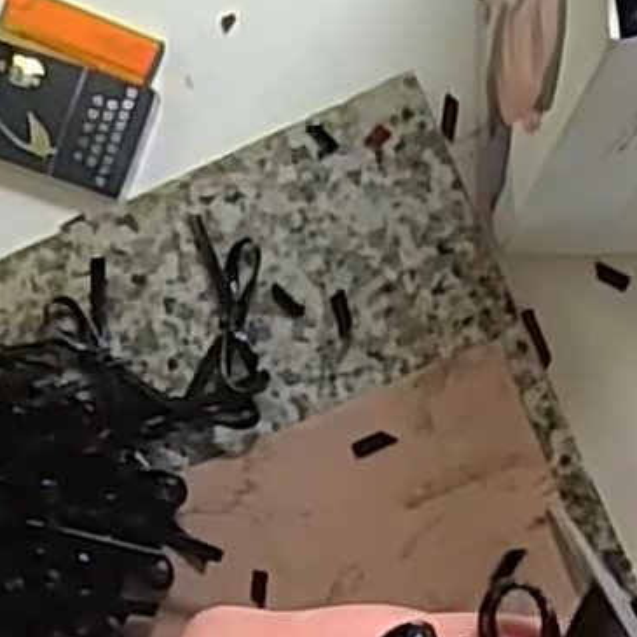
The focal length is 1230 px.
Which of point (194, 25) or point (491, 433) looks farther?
point (194, 25)

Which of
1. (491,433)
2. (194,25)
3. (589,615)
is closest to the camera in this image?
(589,615)

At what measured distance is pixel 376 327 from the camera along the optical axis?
55.0 cm

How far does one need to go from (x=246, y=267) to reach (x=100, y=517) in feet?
0.426

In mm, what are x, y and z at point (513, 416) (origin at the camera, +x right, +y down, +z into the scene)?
(84, 43, 538)

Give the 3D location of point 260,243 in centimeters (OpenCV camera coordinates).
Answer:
(-2.6, -3.4, 55.7)

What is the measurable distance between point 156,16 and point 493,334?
223 mm

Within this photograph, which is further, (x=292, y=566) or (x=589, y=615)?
(x=292, y=566)

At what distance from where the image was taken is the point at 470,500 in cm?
53.6

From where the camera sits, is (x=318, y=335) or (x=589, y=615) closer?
(x=589, y=615)

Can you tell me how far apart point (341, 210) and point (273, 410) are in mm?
95

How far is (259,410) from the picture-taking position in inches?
21.57

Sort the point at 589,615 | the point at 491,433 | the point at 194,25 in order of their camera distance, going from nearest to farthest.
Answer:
1. the point at 589,615
2. the point at 491,433
3. the point at 194,25

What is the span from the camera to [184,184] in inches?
22.28

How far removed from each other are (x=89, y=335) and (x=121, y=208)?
62 mm

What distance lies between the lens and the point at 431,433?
53.8cm

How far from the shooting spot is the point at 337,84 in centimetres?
59.0

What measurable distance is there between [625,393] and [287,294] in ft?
0.516

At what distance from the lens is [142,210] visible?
0.567m

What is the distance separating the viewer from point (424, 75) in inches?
23.01

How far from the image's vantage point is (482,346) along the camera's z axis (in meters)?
0.545

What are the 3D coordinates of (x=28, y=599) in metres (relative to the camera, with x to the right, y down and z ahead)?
(-0.121, 0.118, 0.502)

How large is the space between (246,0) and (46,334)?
0.607 feet
